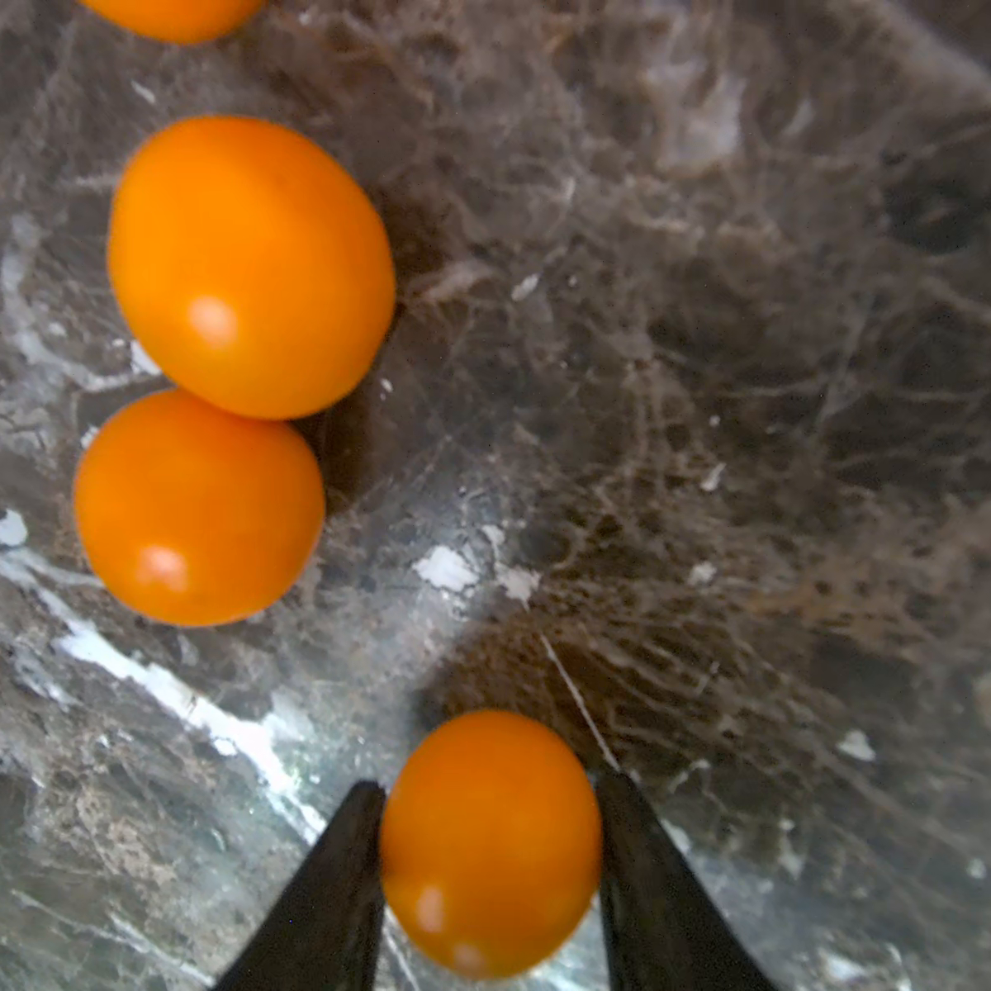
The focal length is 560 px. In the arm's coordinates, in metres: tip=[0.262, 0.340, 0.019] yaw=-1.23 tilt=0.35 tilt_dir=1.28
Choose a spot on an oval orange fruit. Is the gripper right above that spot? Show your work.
Oval orange fruit: at (489, 845)
Where the gripper would land: (494, 810)
Offset right in the image ~ 0.005 m
Offset up in the image ~ 0.014 m, after correcting for the viewing angle (in raw pixels, the point is below the landing spot)
Image right, in the arm's axes = (cos(yaw), sin(yaw)) = (cos(-1.23), sin(-1.23)) = (0.334, -0.942)
Image up, in the arm's axes = (-sin(yaw), cos(yaw)) = (0.942, 0.334)
Move = offset right * image right + offset up * image up = 0.005 * (0.334, -0.942) + 0.014 * (0.942, 0.334) = (0.015, 0.000) m
New position = tip + move = (0.262, 0.340) + (0.015, 0.000) = (0.277, 0.340) m
Length of the move = sqrt(0.015**2 + 0.000**2) = 0.015 m
Lined up (within 0.02 m)? 0.015 < 0.02, so yes
